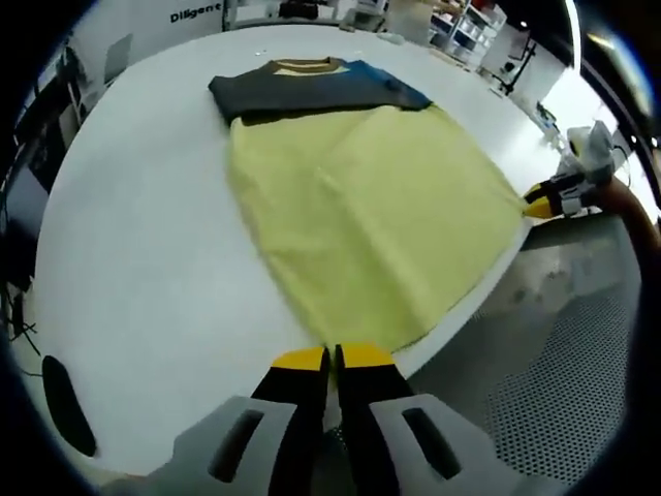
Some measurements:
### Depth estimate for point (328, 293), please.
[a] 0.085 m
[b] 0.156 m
[b]

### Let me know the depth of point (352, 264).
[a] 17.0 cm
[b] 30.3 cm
[a]

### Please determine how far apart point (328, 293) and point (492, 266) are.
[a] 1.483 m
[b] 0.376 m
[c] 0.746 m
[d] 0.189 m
[d]

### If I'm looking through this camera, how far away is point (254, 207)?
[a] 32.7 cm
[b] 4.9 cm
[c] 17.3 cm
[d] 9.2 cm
[c]

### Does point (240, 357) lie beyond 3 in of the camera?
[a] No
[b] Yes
[b]

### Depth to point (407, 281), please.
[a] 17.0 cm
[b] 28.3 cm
[a]

